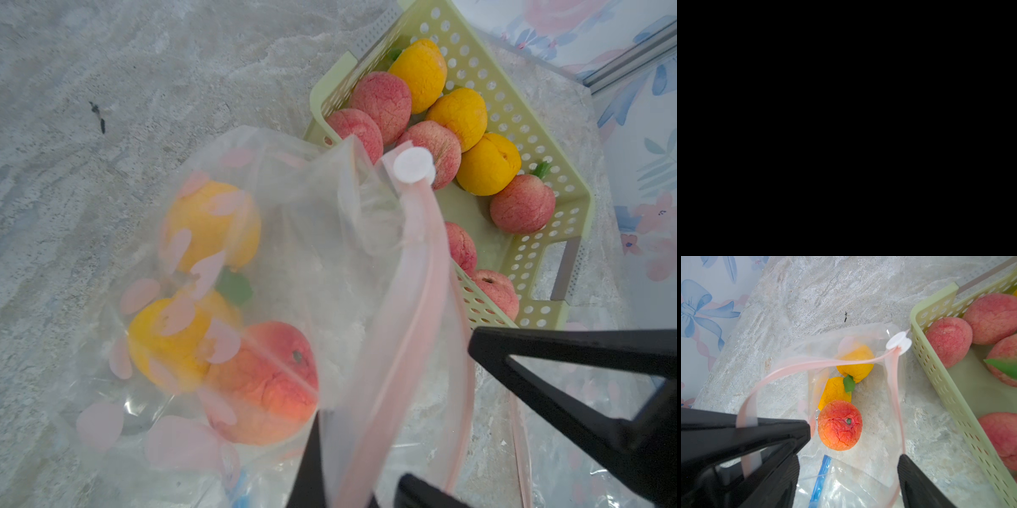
Question: Please report the distance between the lens and the point at <949, 367>. Give it in centimetres.
Answer: About 20.9 cm

Question: i need the depth for the peach at <840, 425>
Give it in centimetres.
Answer: About 17.6 cm

Question: Depth of the point at <767, 474> from the viewer? Give it in centimetres.
Answer: About 9.4 cm

Question: Give the depth of the point at <802, 489> relative to the camera. Give it in centimetres.
Answer: About 26.3 cm

Question: Looking at this photo, what's the depth of the point at <904, 493>? Give it in centimetres.
Answer: About 8.5 cm

Question: Find which of the point at <841, 308> and the point at <925, 425> lies farther from the camera.
Answer: The point at <841, 308>

Question: What's the depth to the point at <713, 456>? Give it in centimetres.
Answer: About 6.4 cm

Question: Tell me how far it is between the point at <949, 367> and the peach at <840, 425>. Give it in centimetres.
Answer: About 17.8 cm

